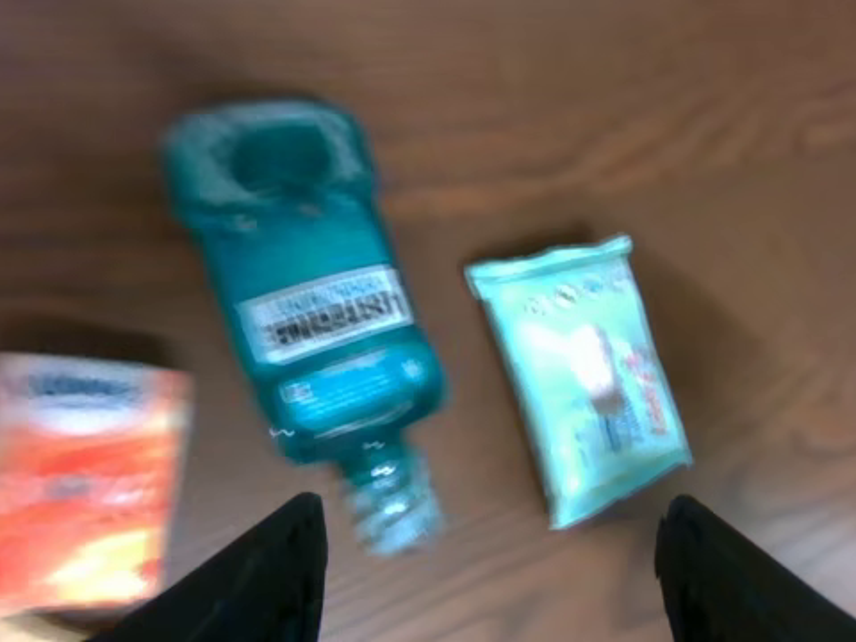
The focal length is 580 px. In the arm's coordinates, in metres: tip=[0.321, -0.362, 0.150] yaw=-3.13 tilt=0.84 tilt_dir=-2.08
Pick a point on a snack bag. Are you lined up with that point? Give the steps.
Snack bag: at (559, 295)
Going straight down, the gripper lands at: (294, 489)
Error right in the image ~ 0.103 m
Error up in the image ~ 0.087 m
Image right, in the arm's axes = (cos(yaw), sin(yaw)) = (cos(-3.13), sin(-3.13)) = (-1.000, -0.012)
Image up, in the arm's axes = (-sin(yaw), cos(yaw)) = (0.012, -1.000)
Move = error right * image right + error up * image up = 0.103 * (-1.000, -0.012) + 0.087 * (0.012, -1.000) = (-0.102, -0.088) m
New position = tip + move = (0.321, -0.362) + (-0.102, -0.088) = (0.219, -0.450) m
Distance to move = sqrt((-0.102)**2 + (-0.088)**2) = 0.135 m
Lined up (within 0.02 m)? 0.135 >= 0.02, so no
